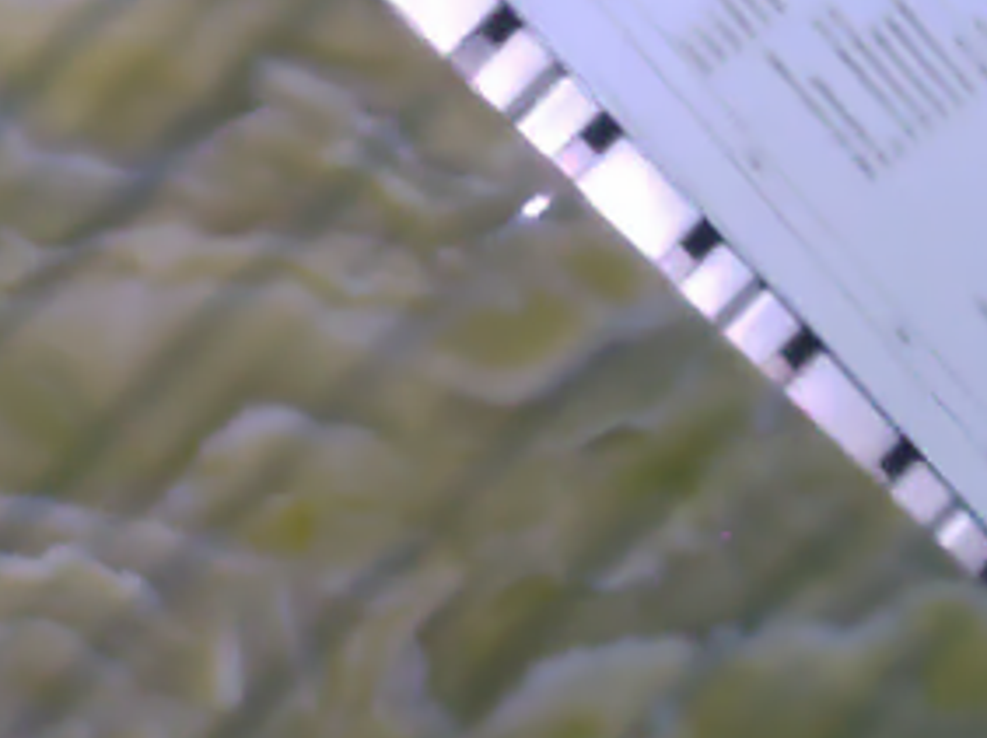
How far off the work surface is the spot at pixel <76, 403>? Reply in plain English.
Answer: Its height is 0.000 m.
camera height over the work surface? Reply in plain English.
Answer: It's 0.419 m up.
